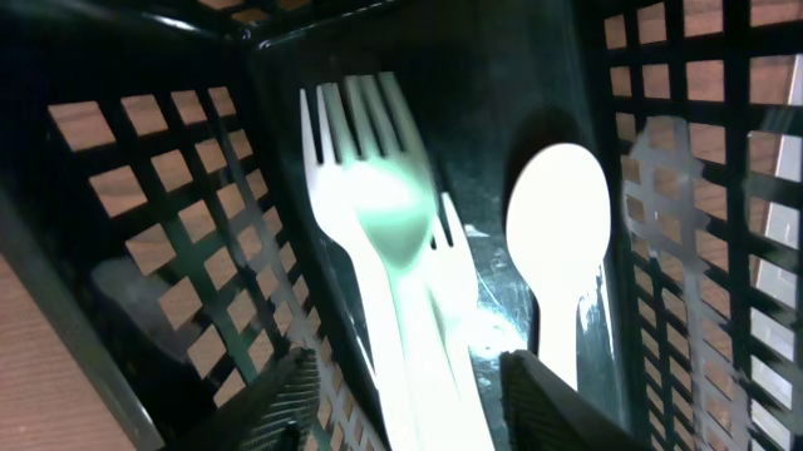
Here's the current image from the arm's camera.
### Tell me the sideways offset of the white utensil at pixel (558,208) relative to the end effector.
5.2cm right, more or less.

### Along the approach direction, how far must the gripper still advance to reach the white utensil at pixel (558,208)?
Still 5.4cm.

